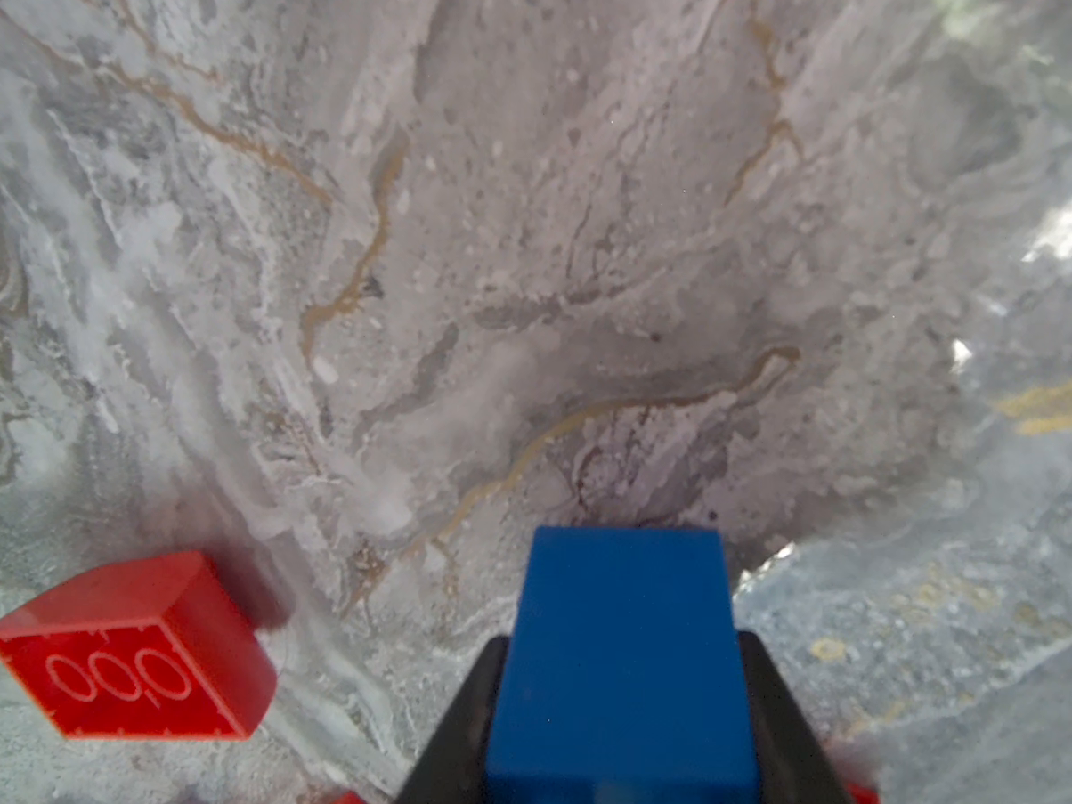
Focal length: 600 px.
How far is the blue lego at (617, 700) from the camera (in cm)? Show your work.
Actual size ≈ 3.1 cm
Endpoints: (497, 700), (747, 700)
Size in the image = 747 - 497 = 250 px
Depth = focal length × actual size / size in the image = 600 × 3.1 / 250 = 7.4 cm
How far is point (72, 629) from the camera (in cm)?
12.3
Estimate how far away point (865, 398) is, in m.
0.087
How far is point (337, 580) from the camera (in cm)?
13.4
